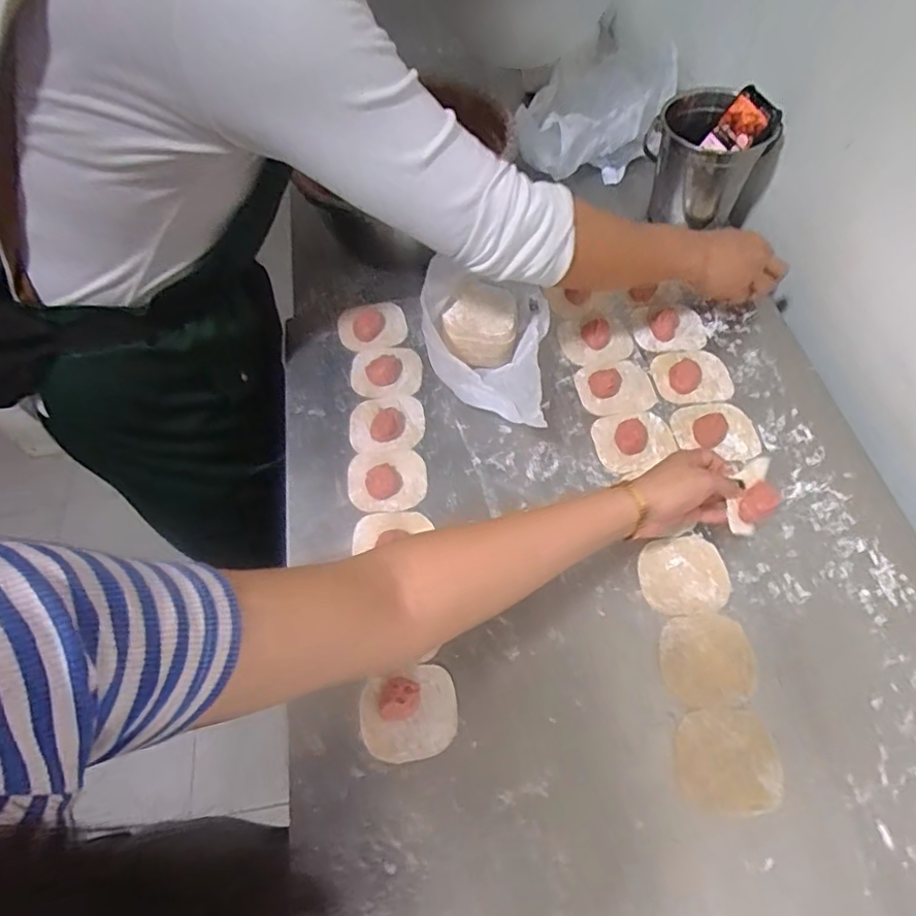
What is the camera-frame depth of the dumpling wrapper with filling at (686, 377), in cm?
66.4
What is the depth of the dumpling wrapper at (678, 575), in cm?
54.8
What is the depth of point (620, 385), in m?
0.647
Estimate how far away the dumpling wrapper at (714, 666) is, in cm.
50.8
